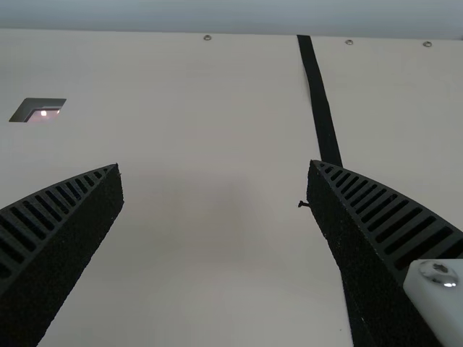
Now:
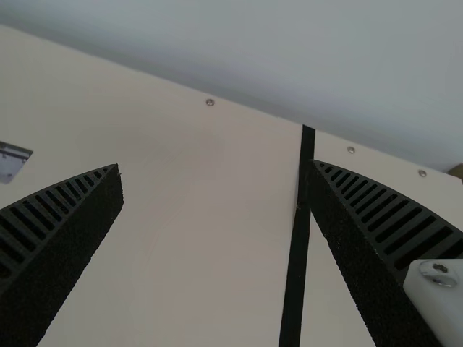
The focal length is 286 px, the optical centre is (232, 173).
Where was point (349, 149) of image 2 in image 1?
[346, 42]
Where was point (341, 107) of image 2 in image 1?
[328, 11]
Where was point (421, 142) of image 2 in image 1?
[418, 21]
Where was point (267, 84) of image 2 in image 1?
[254, 12]
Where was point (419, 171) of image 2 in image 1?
[424, 43]
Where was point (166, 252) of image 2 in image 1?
[199, 143]
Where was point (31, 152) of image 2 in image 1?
[64, 100]
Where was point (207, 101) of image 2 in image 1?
[205, 37]
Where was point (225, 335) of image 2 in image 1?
[271, 191]
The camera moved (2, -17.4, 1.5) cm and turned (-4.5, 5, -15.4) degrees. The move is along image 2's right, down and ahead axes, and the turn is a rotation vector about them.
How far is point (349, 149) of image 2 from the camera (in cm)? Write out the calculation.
Same point in image 1: (346, 42)
Lens distortion: small
Corrected for the turn = (346, 42) rotated by (4.5, -5, 15.4) degrees = (355, 52)
Parallax in y = 52 - 149 = -97 px
Pixels from centre = 52 - 173 = -121 px
Depth = (focal length * move down - pixels from centre * move ahead) / parallax = (286 * (-17.4) - (-121) * 1.5) / (-97) = (-4976.4 - (-181.5)) / (-97) = -4794.9 / (-97) = 49.4 cm
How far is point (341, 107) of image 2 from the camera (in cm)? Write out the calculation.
Same point in image 1: (328, 11)
Lens distortion: small
Corrected for the turn = (328, 11) rotated by (4.5, -5, 15.4) degrees = (347, 15)
Parallax in y = 15 - 107 = -92 px
Pixels from centre = 15 - 173 = -158 px
Depth = (focal length * move down - pixels from centre * move ahead) / parallax = (286 * (-17.4) - (-158) * 1.5) / (-92) = (-4976.4 - (-237)) / (-92) = -4739.4 / (-92) = 51.5 cm
